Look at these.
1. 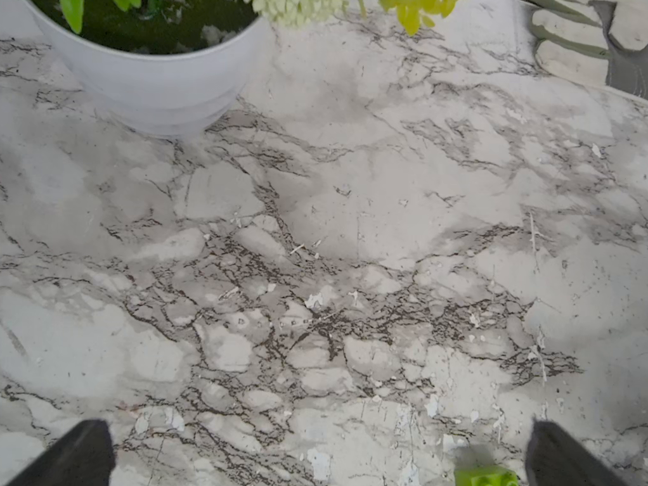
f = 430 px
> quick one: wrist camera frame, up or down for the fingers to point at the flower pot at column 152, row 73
Up.
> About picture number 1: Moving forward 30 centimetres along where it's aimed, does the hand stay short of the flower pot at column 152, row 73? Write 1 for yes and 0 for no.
0
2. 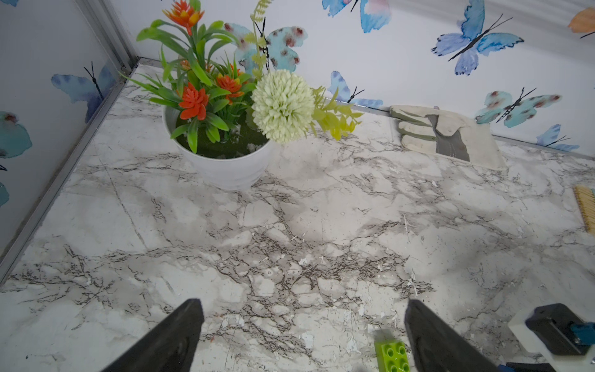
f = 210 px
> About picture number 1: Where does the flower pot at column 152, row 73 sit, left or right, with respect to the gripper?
Left.
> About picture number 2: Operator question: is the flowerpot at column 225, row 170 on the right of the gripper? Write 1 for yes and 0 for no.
0
